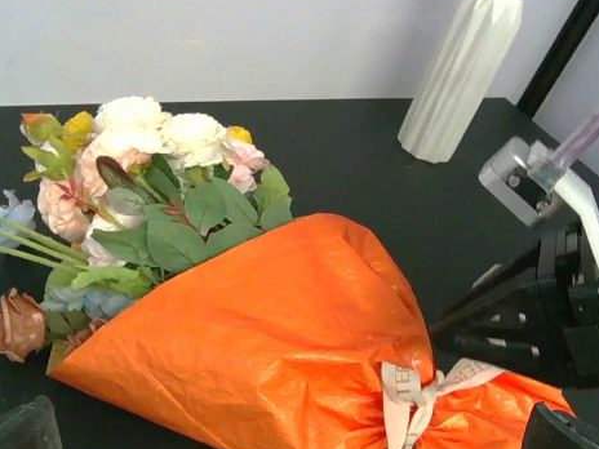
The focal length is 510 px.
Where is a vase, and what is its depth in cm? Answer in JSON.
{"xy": [484, 27], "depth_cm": 56.6}
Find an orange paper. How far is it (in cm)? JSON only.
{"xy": [254, 352], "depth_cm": 31.6}
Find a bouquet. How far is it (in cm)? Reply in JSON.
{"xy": [245, 327], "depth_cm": 32.7}
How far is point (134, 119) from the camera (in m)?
0.407
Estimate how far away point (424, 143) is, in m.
0.678
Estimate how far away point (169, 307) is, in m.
0.327
